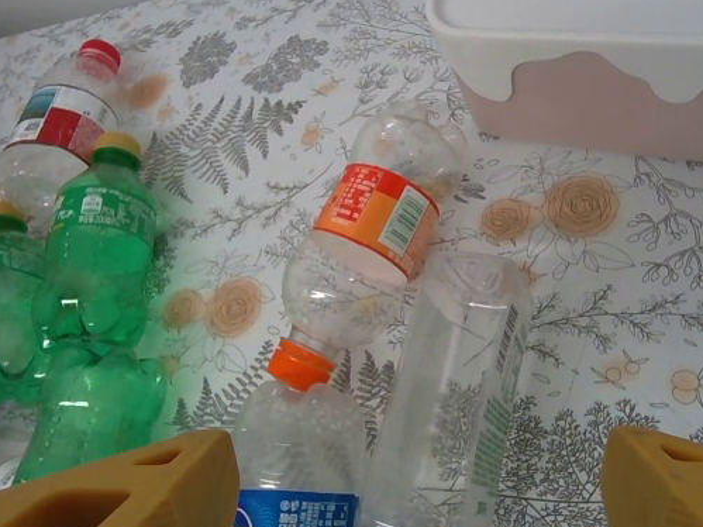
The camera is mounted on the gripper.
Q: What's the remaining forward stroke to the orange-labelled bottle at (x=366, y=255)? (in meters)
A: 0.171 m.
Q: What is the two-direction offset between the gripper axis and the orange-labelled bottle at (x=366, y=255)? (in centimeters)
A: 2.5 cm left, 4.7 cm down.
